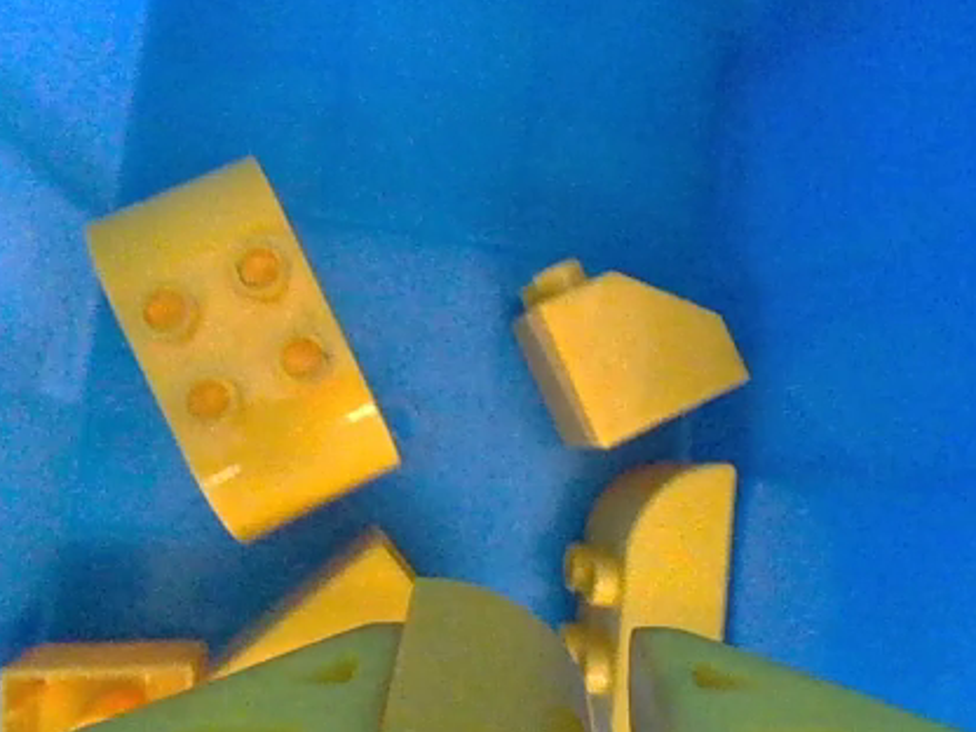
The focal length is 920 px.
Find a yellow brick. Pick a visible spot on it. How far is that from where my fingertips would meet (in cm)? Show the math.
Where the fingertips would meet: at (521, 676), depth ≈ 9.3 cm
Yellow brick: at (219, 306), depth ≈ 15.0 cm
Forward = object depth - fingertip depth = 15.0 - 9.3 = 5.7 cm
Right of the fingertips ≈ -4.9 cm
Down from the fingertips ≈ -4.0 cm
Straight-line distance = √(forward² + right² + down²) = √(5.7² + (-4.9)² + (-4.0)²) = 8.5 cm
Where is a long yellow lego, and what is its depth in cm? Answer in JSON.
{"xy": [646, 564], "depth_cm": 16.6}
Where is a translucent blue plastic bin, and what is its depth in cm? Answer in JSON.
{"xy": [880, 66], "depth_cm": 14.3}
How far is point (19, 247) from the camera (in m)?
0.141
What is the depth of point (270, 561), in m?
0.183
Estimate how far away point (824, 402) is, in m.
0.148
